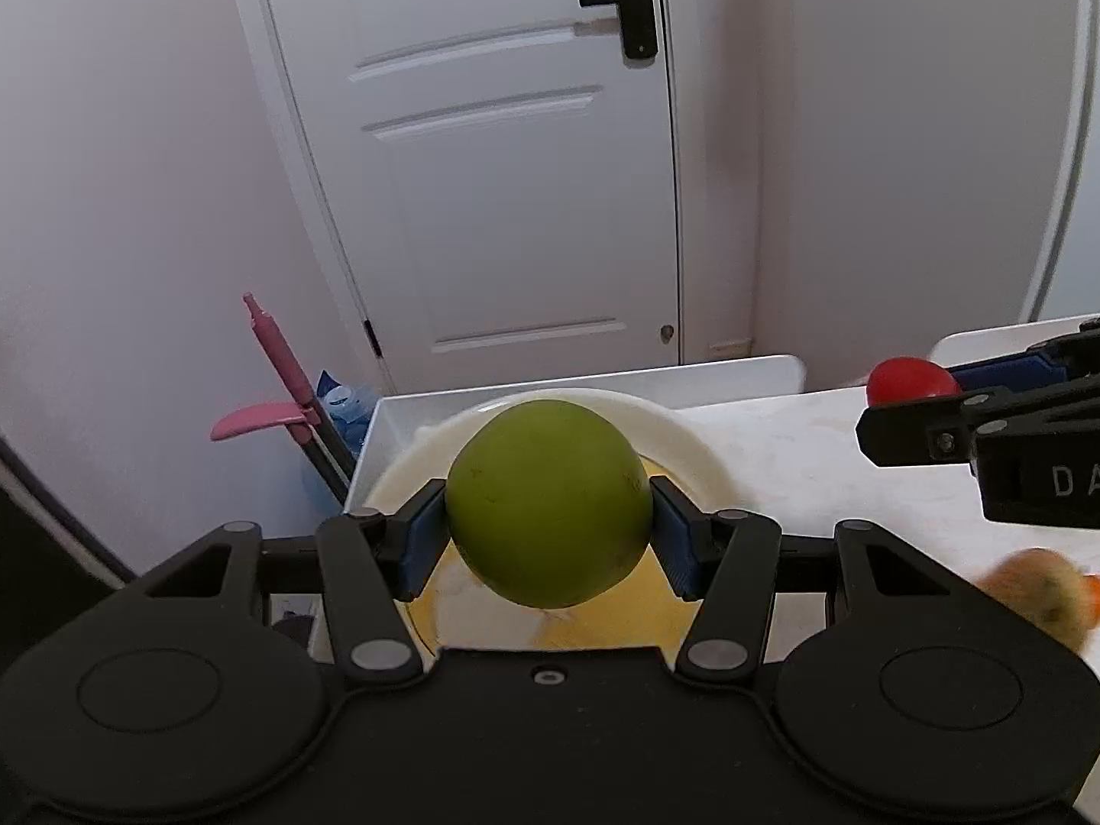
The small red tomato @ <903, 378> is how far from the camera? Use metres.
0.150 metres
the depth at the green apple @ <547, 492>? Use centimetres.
12.1 centimetres
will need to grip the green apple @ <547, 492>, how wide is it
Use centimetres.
4.7 centimetres
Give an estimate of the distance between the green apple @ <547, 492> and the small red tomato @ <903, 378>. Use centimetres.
11.4 centimetres
